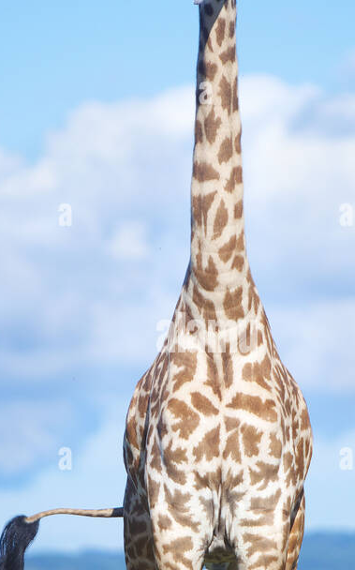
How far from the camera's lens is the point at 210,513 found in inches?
264

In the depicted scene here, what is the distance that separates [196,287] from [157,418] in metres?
0.77

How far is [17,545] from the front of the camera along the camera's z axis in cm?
898

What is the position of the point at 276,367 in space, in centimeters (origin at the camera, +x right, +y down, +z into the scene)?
(58, 48, 727)

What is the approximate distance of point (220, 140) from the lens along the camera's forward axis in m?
7.14

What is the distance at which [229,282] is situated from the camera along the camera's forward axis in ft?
23.1

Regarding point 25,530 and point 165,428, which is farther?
point 25,530

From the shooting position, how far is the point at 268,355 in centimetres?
711

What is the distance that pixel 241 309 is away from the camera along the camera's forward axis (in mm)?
7050

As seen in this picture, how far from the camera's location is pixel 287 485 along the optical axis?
6.80 metres

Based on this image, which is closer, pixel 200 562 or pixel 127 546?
pixel 200 562

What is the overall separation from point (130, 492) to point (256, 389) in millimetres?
1506

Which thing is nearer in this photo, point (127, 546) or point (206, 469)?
point (206, 469)

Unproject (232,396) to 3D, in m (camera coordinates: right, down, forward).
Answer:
(0.30, 0.60, 6.84)

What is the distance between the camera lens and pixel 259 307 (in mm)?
7225

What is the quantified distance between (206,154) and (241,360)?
118cm

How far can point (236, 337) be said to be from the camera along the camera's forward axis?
7.01 m

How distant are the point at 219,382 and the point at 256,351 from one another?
294 mm

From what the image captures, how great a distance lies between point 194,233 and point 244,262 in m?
0.33

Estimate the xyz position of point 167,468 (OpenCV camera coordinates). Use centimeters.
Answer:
(-6, 99, 674)

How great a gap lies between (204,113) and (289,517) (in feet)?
7.53
